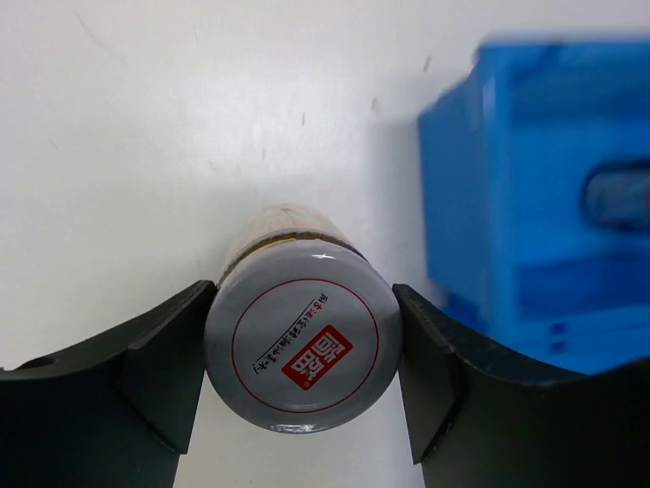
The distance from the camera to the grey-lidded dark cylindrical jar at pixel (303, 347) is 11.8 centimetres.
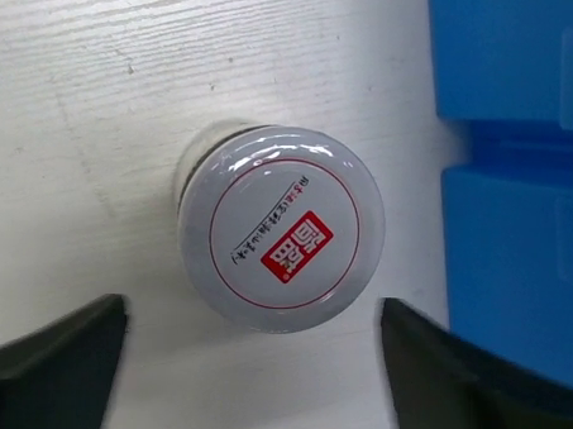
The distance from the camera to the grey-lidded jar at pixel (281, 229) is 14.1 centimetres.
